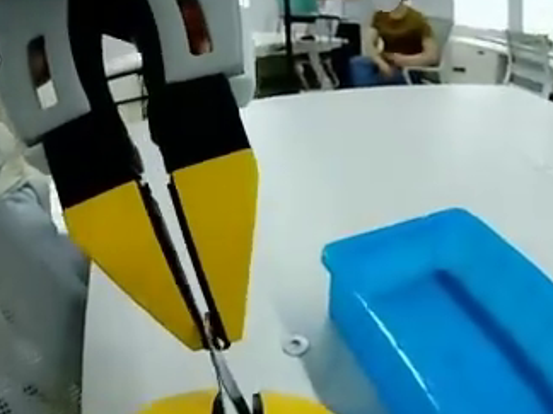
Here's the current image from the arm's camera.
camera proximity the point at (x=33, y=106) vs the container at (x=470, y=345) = The point at (x=33, y=106)
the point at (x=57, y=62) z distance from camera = 78 mm
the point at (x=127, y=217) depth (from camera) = 78 mm
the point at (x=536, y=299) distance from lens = 173 mm
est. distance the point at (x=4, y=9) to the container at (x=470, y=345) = 282 mm
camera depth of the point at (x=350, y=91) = 781 mm
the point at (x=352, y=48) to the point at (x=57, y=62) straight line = 2526 mm
